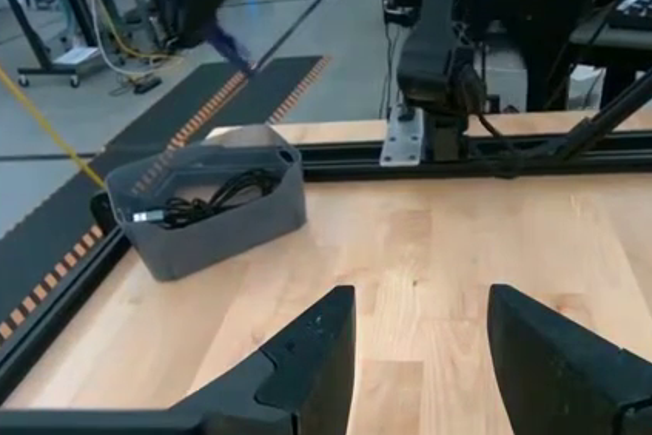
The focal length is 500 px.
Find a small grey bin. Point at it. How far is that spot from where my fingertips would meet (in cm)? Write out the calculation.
Where the fingertips would meet: at (422, 315), depth: about 11.0 cm
Small grey bin: at (191, 170), depth: about 58.7 cm
Forward = object depth - fingertip depth = 58.7 - 11.0 = 47.7 cm
Right of the fingertips: about -22.7 cm
Down from the fingertips: about -8.7 cm
Distance = sqrt(forward^2 + right^2 + down^2) = sqrt(47.7^2 + (-22.7)^2 + (-8.7)^2) = 53.5 cm
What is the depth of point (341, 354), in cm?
8.3
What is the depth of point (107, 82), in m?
3.846
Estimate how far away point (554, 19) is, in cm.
82.6
